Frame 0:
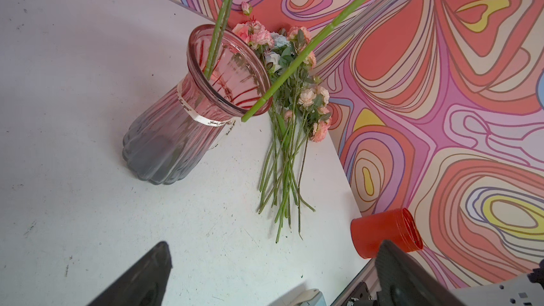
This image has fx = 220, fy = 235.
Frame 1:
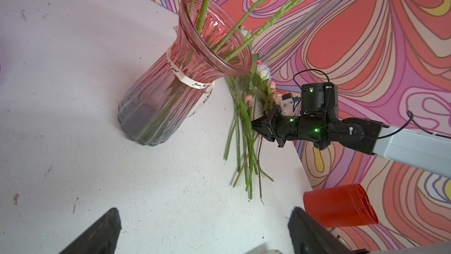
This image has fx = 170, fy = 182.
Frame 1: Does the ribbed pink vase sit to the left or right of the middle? left
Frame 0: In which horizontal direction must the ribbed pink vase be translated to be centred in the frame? right
